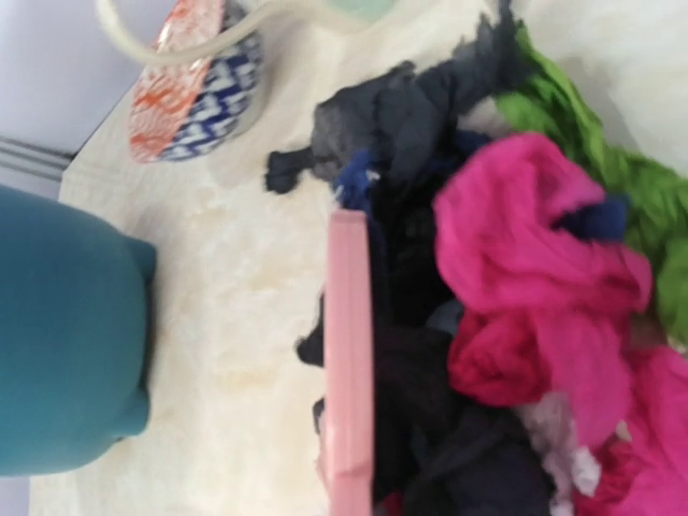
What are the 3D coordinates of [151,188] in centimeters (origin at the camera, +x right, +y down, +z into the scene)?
(-15.8, -5.9, 44.6)

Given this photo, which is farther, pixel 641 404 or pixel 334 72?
pixel 334 72

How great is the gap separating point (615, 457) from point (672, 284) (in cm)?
4.7

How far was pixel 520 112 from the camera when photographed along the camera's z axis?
0.164 m

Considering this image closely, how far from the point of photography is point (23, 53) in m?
0.538

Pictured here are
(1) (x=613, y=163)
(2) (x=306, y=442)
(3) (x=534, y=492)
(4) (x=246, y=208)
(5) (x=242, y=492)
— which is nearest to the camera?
(3) (x=534, y=492)

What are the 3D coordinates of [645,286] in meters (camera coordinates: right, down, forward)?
(0.077, 0.007, 0.126)

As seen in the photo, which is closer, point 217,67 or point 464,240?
point 464,240

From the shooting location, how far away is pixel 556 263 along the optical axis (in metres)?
0.126

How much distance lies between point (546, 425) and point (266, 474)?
6.62 inches

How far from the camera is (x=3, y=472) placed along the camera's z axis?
32.3 centimetres

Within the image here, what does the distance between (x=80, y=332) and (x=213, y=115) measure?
0.521 ft

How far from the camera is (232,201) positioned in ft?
1.093

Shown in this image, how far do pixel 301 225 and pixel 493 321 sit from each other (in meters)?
0.154

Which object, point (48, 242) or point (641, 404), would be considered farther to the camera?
point (48, 242)

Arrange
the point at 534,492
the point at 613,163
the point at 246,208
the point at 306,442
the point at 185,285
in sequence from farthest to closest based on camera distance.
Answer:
the point at 185,285
the point at 246,208
the point at 306,442
the point at 613,163
the point at 534,492

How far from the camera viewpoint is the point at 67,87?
0.605m

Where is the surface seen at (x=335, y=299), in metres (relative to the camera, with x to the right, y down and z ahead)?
(-0.001, 0.009, 0.120)

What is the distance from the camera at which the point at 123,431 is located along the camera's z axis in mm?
357

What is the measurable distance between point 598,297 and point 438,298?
0.185 feet

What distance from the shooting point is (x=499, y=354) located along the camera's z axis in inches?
5.15

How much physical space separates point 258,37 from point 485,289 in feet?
0.751

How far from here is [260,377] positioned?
275 mm
